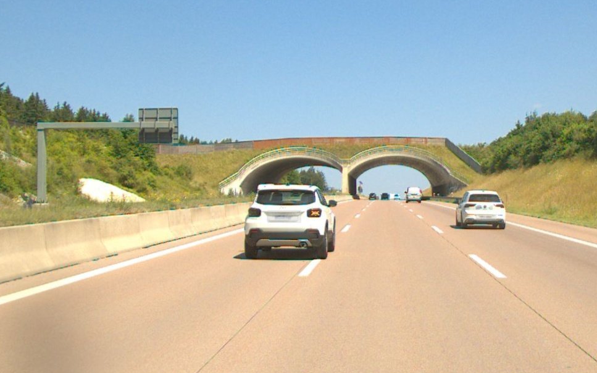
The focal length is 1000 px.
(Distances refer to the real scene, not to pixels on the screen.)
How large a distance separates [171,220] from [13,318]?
17.6 meters

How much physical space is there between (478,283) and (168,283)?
493 cm

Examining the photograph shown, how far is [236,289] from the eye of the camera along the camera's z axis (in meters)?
15.1

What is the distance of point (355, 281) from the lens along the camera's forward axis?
16.4 m

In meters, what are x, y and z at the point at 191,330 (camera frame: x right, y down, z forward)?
(-1.14, 1.47, 10.89)

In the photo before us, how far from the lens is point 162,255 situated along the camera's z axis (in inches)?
900

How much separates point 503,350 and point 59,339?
442 centimetres

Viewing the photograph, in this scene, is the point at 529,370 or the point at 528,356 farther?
the point at 528,356

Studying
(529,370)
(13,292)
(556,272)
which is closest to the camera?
(529,370)

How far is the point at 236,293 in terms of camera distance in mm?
14595

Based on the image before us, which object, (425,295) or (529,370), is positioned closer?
(529,370)

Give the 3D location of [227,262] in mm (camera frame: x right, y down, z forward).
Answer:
(-1417, 1457, 20383)

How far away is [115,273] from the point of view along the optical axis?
1806 centimetres

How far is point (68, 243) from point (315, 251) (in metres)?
4.84

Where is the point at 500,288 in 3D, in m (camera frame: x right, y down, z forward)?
(3.15, 1.51, 15.30)

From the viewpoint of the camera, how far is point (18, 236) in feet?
57.3

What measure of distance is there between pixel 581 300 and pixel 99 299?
6644 mm

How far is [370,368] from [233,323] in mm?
3203

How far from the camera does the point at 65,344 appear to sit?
9.96 metres

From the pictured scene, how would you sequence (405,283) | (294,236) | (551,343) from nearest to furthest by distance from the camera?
(551,343)
(405,283)
(294,236)

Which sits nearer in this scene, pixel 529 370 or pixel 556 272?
pixel 529 370

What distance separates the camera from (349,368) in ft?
27.9

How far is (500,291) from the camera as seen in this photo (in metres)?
14.8
